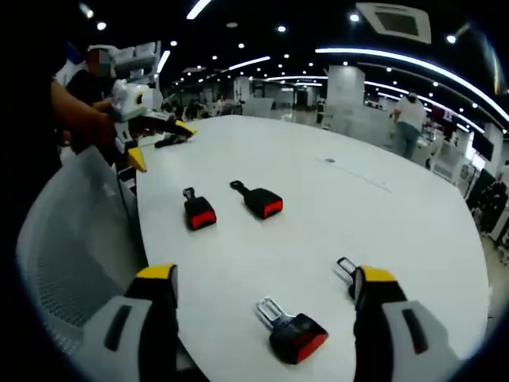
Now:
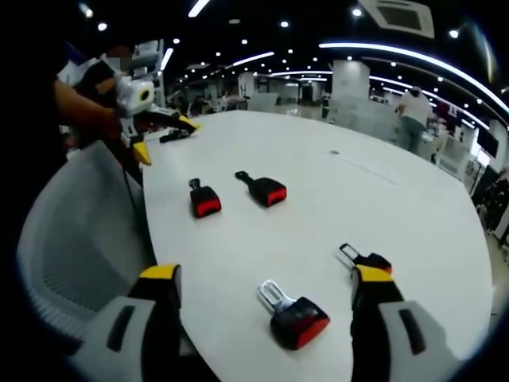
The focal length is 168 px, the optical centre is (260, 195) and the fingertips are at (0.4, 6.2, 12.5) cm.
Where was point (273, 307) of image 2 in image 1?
[272, 323]
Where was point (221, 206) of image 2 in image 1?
[216, 218]
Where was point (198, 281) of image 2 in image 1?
[194, 296]
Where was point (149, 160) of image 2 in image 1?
[144, 166]
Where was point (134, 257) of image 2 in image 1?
[127, 263]
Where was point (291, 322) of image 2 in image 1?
[290, 338]
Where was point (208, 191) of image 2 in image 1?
[203, 202]
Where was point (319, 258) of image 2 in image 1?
[316, 272]
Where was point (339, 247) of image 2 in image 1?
[336, 262]
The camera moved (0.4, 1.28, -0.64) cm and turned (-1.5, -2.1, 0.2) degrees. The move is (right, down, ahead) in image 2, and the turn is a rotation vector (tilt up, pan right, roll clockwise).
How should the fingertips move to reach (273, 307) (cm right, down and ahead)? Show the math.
In image 1: (272, 323)
Lens distortion: too large to triangulate
Estimated depth: about 15.3 cm
Right of the camera: about 1.5 cm
Down from the camera: about 12.2 cm
From the fingertips = (right, down, depth) - fingertips = (1.5, 12.2, 15.3) - (0.4, 6.2, 12.5) = (1.1, 6.0, 2.8) cm
Between the fingers? no
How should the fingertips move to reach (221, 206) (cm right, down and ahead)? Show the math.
In image 1: (216, 218)
Lens distortion: small
Corrected for the turn = (216, 218) rotated by (1.5, 2.1, -0.2) degrees = (223, 213)
Disparity in y = 213 - 206 = 7 px, too small to triangulate
Estimated depth: about 30.1 cm
Right of the camera: about -7.1 cm
Down from the camera: about 2.1 cm
From the fingertips = (right, down, depth) - fingertips = (-7.1, 2.1, 30.1) - (0.4, 6.2, 12.5) = (-7.5, -4.1, 17.6) cm
Between the fingers? no
